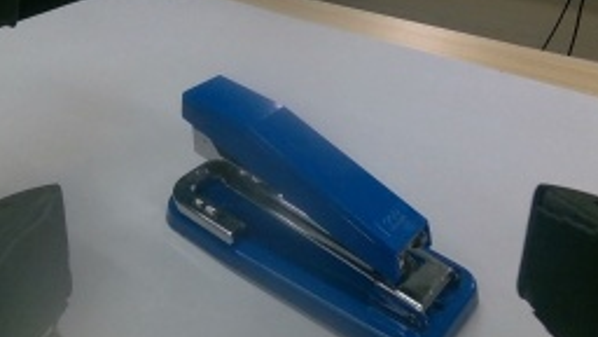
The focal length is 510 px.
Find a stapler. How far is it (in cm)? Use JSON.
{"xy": [279, 204], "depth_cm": 20.4}
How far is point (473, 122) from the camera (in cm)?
28.9
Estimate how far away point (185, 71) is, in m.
0.368
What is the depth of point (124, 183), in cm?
26.6
